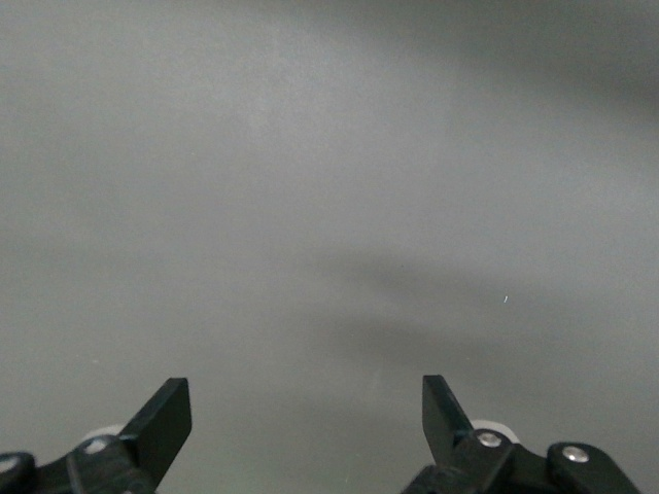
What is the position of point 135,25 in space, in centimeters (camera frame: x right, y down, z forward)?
(-22.4, -25.7, 44.8)

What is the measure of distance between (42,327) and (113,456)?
550 millimetres

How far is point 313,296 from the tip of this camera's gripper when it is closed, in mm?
343

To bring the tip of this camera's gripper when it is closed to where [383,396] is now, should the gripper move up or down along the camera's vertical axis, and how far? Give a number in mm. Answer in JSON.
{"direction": "down", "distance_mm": 132}

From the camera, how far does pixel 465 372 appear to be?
51.9cm

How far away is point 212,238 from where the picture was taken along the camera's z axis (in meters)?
0.497

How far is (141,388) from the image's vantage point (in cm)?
54.7

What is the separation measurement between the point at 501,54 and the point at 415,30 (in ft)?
0.324

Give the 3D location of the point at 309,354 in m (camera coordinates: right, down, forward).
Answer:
(-0.031, 0.135, 0.524)

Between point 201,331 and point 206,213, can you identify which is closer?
point 206,213

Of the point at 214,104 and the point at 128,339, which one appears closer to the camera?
the point at 214,104

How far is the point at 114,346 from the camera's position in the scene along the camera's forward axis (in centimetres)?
53.5

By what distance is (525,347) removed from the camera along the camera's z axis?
50.7cm

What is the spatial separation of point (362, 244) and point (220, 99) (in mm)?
238

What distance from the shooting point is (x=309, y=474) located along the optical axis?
0.565m

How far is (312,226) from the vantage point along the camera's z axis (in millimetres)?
488

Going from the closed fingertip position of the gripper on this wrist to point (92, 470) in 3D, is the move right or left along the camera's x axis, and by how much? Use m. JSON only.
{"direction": "left", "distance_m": 0.048}

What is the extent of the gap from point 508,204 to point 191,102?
0.391 m

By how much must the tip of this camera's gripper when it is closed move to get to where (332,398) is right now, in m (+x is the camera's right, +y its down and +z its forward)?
(0.009, 0.136, 0.372)

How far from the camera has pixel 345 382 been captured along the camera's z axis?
53.0 cm

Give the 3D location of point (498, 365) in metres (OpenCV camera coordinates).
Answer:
(0.215, 0.148, 0.514)

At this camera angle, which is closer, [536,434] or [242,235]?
[242,235]

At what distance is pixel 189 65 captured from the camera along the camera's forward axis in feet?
1.491

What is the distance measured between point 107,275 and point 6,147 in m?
0.193

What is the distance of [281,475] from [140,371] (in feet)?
0.814
